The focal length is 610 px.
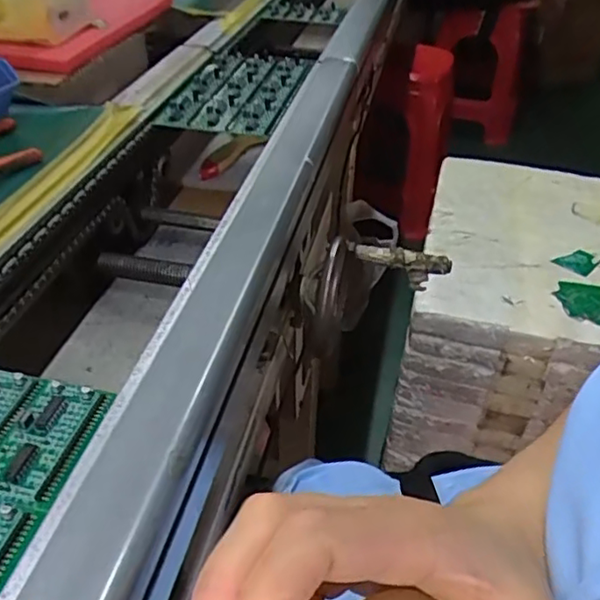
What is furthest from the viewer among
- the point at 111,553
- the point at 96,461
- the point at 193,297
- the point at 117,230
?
the point at 117,230

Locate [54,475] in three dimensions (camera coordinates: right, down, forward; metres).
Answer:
(-0.112, 0.080, 0.276)

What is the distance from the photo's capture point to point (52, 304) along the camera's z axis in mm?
505

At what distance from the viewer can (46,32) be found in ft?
2.011

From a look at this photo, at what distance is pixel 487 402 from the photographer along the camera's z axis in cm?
81.7

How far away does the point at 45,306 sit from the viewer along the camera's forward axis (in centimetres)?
50.1

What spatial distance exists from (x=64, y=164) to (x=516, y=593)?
0.424 metres

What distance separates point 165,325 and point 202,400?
63 millimetres

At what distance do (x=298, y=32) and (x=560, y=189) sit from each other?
54.4 cm

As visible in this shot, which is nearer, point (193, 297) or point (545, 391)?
point (193, 297)

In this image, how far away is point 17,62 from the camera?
0.619 m

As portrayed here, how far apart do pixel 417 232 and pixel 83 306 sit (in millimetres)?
1555

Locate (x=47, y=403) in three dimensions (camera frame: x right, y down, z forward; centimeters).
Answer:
(-12.7, 5.2, 30.5)

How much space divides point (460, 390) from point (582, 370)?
15.4 centimetres

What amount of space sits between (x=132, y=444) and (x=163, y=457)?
1.7 cm

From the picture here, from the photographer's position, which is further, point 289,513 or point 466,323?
point 466,323

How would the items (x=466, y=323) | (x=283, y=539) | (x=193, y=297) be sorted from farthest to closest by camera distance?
(x=466, y=323) → (x=193, y=297) → (x=283, y=539)

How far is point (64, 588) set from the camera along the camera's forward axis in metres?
0.225

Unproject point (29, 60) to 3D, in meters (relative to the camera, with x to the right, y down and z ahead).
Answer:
(-0.274, -0.243, 0.614)

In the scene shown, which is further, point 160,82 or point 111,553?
point 160,82

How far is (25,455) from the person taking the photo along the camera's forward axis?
0.282 m

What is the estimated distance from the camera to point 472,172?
1.056 meters

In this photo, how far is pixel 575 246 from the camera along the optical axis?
887 millimetres
